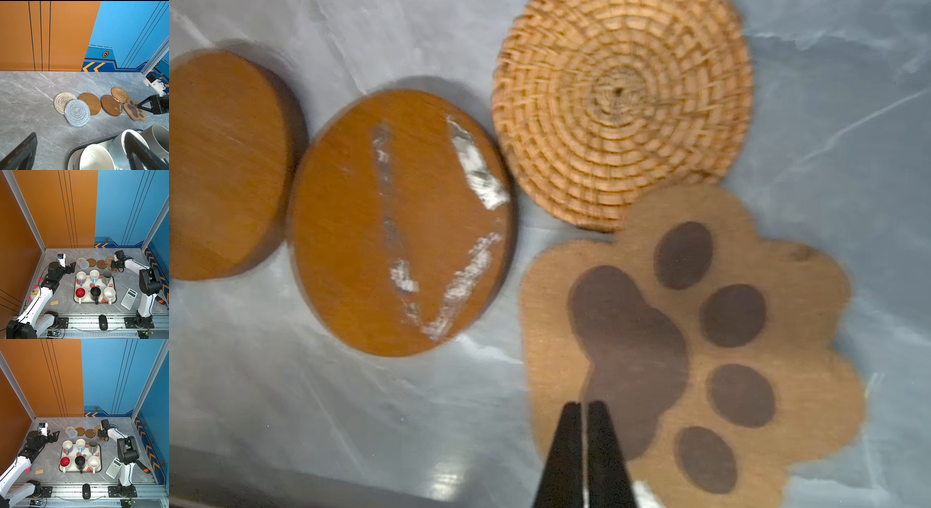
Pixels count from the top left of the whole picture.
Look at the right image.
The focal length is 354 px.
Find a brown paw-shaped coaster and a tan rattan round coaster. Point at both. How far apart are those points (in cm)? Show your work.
Brown paw-shaped coaster: at (694, 349), depth ≈ 13.0 cm
Tan rattan round coaster: at (620, 88), depth ≈ 14.6 cm
Difference in the image plane ≈ 9.8 cm
Depth difference = 14.6 − 13.0 = 1.6 cm
Straight-line distance = √(difference in the image plane² + depth difference²) = √(9.8² + 1.6²) = 9.9 cm
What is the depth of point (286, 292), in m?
0.176
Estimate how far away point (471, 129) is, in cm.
14.9
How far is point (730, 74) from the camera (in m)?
0.136
